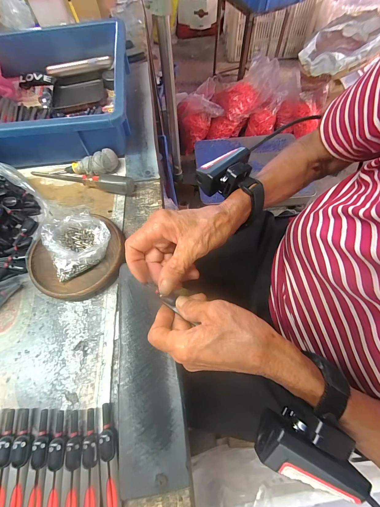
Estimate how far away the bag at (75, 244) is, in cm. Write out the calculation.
Edge pixels: (62, 207), (91, 268)
True size parallel to the image plane: about 8.4 cm
Size in the image = sqrt((91 - 62)^2 + (268 - 207)^2) = 68 px
Focal length: about 230 px
Depth = focal length * true size / size in the image = 230 * 8.4 / 68 = 28.4 cm
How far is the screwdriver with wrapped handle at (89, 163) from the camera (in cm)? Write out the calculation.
Edge pixels: (49, 172), (119, 166)
True size parallel to the image plane: about 11.0 cm
Size in the image = sqrt((119 - 49)^2 + (172 - 166)^2) = 70 px
Depth = focal length * true size / size in the image = 230 * 11.0 / 70 = 36.1 cm
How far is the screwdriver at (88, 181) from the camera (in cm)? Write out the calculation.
Edge pixels: (32, 171), (135, 187)
True size parallel to the image plane: about 15.4 cm
Size in the image = sqrt((135 - 32)^2 + (187 - 171)^2) = 104 px
Depth = focal length * true size / size in the image = 230 * 15.4 / 104 = 34.1 cm
